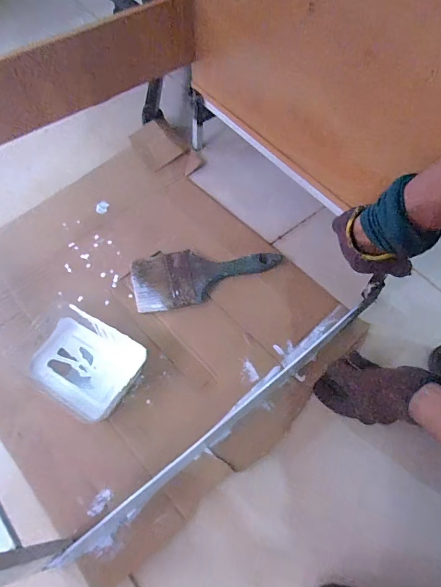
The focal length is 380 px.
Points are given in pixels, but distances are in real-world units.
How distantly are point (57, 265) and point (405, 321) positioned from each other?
1.873 ft

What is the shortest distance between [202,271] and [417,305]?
0.345m

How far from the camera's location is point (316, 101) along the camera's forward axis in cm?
47.5

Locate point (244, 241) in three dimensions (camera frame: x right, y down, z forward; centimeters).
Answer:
(4.2, -8.9, 65.7)

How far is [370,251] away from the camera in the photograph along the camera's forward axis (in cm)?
44.2

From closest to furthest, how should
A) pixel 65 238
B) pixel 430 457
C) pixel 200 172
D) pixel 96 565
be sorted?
pixel 96 565 < pixel 430 457 < pixel 65 238 < pixel 200 172

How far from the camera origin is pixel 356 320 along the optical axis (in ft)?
1.932

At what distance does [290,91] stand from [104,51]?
0.875ft

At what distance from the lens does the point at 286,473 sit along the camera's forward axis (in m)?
0.490

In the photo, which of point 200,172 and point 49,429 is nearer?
point 49,429

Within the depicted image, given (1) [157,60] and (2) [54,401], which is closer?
(2) [54,401]

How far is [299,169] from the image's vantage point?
0.560m

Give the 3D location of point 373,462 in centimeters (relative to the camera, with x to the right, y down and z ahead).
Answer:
(19.9, 21.9, 49.3)

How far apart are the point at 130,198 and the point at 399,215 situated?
48.2 centimetres

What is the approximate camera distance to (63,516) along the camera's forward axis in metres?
0.460

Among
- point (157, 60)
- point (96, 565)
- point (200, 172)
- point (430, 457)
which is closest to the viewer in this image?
point (96, 565)

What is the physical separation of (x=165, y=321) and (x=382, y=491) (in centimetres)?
36.8

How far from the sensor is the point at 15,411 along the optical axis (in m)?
0.517

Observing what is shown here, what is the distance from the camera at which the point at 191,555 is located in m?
0.446

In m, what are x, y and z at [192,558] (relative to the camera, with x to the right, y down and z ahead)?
(-0.033, 0.310, 0.444)

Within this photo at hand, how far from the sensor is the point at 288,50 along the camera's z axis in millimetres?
473

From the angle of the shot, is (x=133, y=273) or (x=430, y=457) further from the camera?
(x=133, y=273)

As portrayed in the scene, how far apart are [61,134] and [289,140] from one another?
455 millimetres
